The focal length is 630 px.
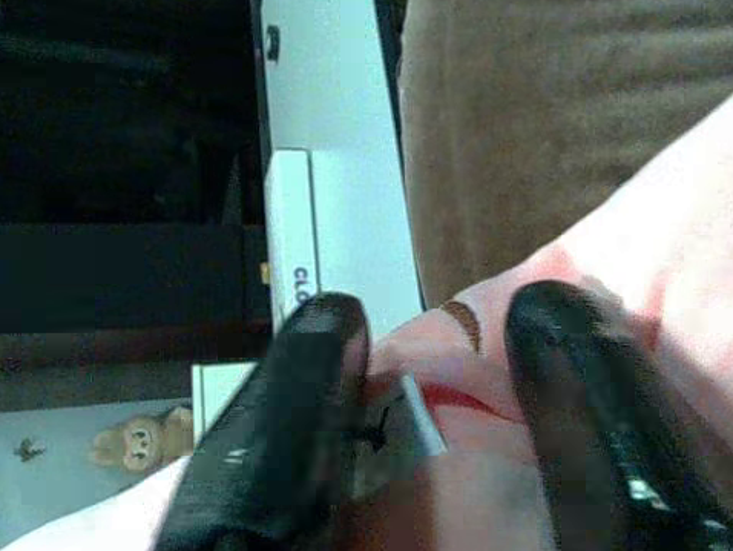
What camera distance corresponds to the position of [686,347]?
86 mm

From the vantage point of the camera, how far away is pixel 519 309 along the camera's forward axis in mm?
90

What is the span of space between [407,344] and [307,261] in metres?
0.79

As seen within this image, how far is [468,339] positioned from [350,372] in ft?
0.13

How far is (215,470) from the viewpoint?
63 mm

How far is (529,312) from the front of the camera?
0.09 metres

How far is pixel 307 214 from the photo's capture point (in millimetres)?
905

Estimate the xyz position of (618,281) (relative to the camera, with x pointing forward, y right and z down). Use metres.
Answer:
(0.100, 0.041, 0.001)

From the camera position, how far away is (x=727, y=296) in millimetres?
83

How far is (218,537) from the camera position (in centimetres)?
6.0

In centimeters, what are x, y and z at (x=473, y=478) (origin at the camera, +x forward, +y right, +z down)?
(7.8, 1.3, 2.5)

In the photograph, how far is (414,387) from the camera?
0.09 m

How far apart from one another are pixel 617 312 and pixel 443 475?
0.104 ft

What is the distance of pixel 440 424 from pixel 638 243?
45 millimetres

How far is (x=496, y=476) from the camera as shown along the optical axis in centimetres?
7.9

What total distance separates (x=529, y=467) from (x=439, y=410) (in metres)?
0.01

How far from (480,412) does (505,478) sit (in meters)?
0.01

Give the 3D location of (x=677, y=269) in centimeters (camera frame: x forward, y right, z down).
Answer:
(9.1, 4.6, -0.1)
